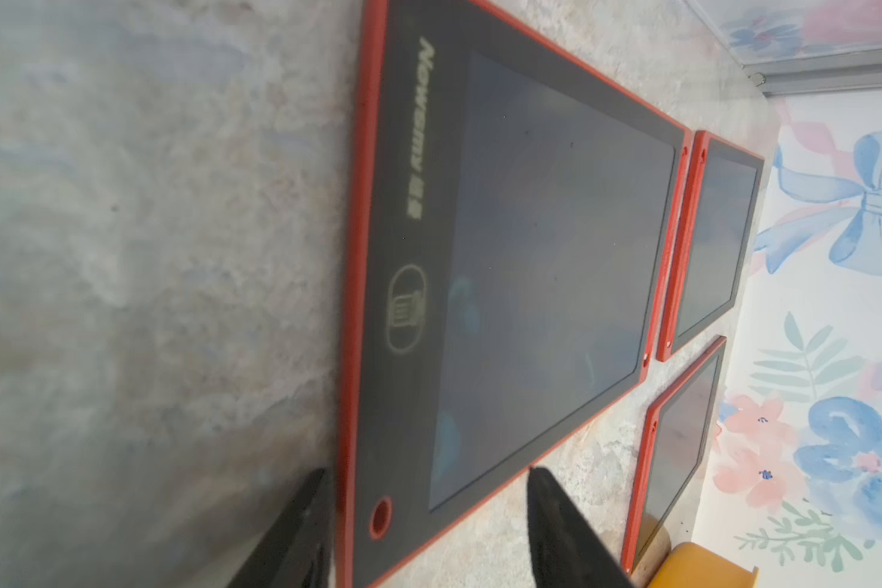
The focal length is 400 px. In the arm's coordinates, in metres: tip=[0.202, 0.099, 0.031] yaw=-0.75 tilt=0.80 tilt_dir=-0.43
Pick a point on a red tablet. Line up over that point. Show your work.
Red tablet: at (519, 173)
Spot straight below the gripper: (394, 451)
Error right in the image ≈ 0.053 m
Error up in the image ≈ 0.065 m
Image right, in the arm's axes = (cos(yaw), sin(yaw)) = (cos(-0.75), sin(-0.75)) = (0.732, -0.682)
Image up, in the arm's axes = (-sin(yaw), cos(yaw)) = (0.682, 0.732)
Move = error right · image right + error up · image up = 0.053 · (0.732, -0.682) + 0.065 · (0.682, 0.732) = (0.083, 0.011) m
Target = tip + move = (0.202, 0.099) + (0.083, 0.011) = (0.285, 0.110) m
Length of the move = √(0.083² + 0.011²) = 0.084 m
Lined up before moving (within 0.02 m)? 0.084 ≥ 0.02, so no
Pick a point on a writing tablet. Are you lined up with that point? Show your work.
Writing tablet: at (722, 188)
Spot straight below the gripper: (394, 451)
Error right in the image ≈ 0.314 m
Error up in the image ≈ 0.045 m
Image right, in the arm's axes = (cos(yaw), sin(yaw)) = (cos(-0.75), sin(-0.75)) = (0.732, -0.682)
Image up, in the arm's axes = (-sin(yaw), cos(yaw)) = (0.682, 0.732)
Move = error right · image right + error up · image up = 0.314 · (0.732, -0.682) + 0.045 · (0.682, 0.732) = (0.261, -0.181) m
Target = tip + move = (0.202, 0.099) + (0.261, -0.181) = (0.463, -0.082) m
Length of the move = √(0.261² + (-0.181)²) = 0.318 m
Lined up (within 0.02 m)? 0.318 ≥ 0.02, so no
